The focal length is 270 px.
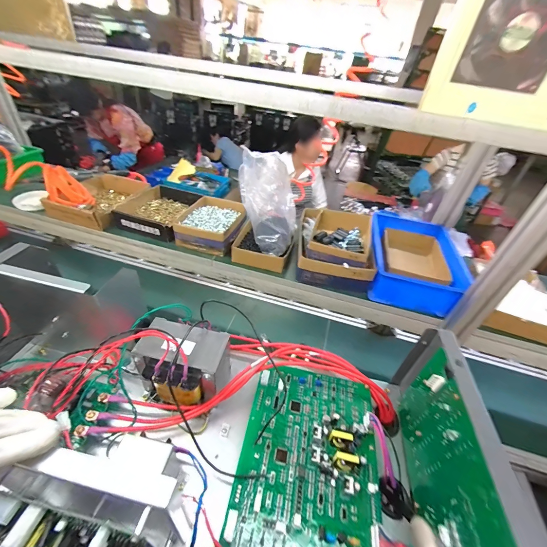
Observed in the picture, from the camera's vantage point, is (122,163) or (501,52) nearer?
(501,52)

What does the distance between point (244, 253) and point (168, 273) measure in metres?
0.81

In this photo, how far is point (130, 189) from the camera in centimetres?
92.3

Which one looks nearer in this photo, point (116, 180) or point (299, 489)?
point (299, 489)

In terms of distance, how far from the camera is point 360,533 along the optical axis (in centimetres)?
29.3

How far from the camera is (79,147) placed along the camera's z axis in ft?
6.52

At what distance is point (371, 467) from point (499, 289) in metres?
0.38

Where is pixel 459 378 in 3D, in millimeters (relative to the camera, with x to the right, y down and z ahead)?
(200, 113, 292)

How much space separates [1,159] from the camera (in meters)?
0.82

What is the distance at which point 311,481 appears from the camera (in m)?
0.33

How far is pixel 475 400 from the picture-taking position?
27.0 centimetres

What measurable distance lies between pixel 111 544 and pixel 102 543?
6.2cm

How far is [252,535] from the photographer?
0.932 feet

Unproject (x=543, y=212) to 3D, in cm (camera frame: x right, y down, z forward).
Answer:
(39.6, -8.9, 39.6)

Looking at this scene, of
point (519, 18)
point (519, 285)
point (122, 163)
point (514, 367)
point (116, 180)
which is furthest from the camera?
point (122, 163)

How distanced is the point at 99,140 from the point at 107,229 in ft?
6.32

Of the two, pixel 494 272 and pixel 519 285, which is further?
pixel 519 285

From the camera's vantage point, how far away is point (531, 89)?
0.31m

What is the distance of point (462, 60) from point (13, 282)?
60.2cm

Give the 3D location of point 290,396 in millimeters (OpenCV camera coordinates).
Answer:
(25, 183, 402)

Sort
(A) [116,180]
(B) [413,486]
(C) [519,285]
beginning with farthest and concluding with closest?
(A) [116,180], (C) [519,285], (B) [413,486]

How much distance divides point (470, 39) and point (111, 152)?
8.897ft

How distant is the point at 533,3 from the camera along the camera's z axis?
0.28 meters
